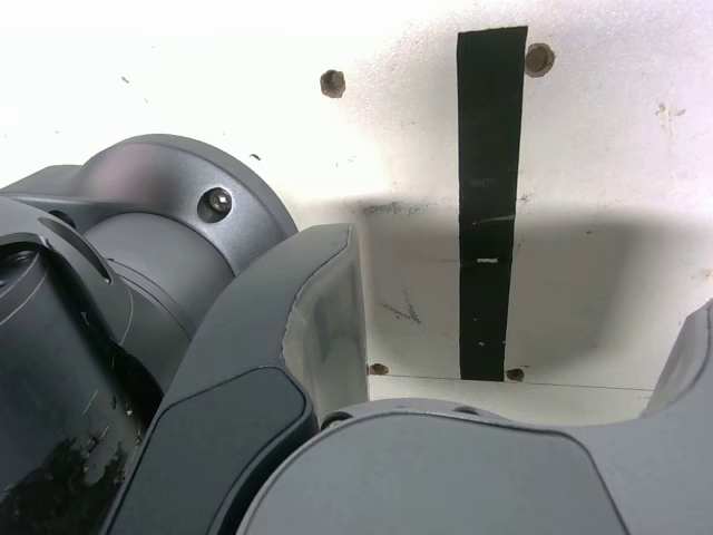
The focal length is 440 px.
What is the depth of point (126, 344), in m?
0.111
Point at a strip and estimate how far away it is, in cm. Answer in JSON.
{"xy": [491, 55], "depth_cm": 13.0}
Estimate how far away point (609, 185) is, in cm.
14.5
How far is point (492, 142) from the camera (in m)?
0.144
